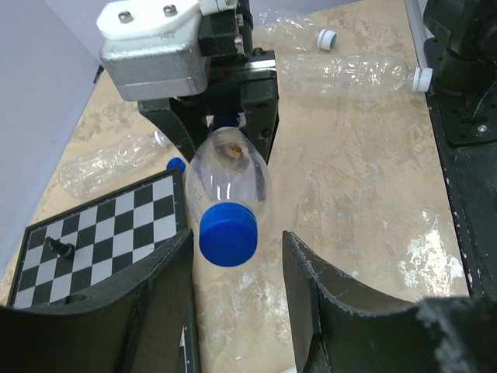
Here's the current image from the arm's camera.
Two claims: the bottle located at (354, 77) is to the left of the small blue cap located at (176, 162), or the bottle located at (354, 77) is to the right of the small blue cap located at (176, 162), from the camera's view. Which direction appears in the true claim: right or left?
right
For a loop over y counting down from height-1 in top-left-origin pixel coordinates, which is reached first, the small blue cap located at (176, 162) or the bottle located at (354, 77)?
the small blue cap
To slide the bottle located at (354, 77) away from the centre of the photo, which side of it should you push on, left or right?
left
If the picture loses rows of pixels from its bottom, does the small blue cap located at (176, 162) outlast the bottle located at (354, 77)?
no
